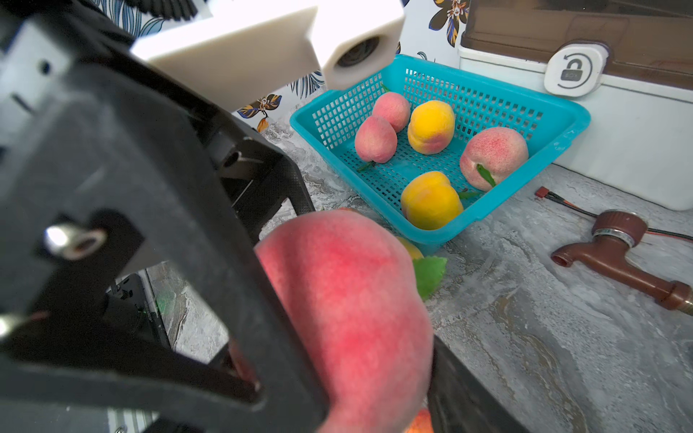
1. How far back from the lens is the spot at pixel x=468, y=92?
About 38.5 centimetres
2. I'm wondering how far the spot at pixel x=357, y=300 is from the spot at pixel x=569, y=411.
About 28.5 centimetres
3. So how far away from us is the spot at pixel x=355, y=357 in this picture?
About 7.0 centimetres
4. What distance separates the spot at pixel x=582, y=216 from the camera?
About 31.1 centimetres
5. the spot at pixel x=382, y=103 further than 20 centimetres from cam
Yes
6. Estimate, in the real 3D scene, the distance from the spot at pixel x=355, y=357 to the spot at pixel x=319, y=174.
About 43.7 centimetres
7. Compared with the spot at pixel x=569, y=411, is the spot at pixel x=357, y=300 closer to the camera?
Yes
8. Tell me how far into the scene the spot at pixel x=319, y=174 sits, measured from the camera.
About 49.1 centimetres
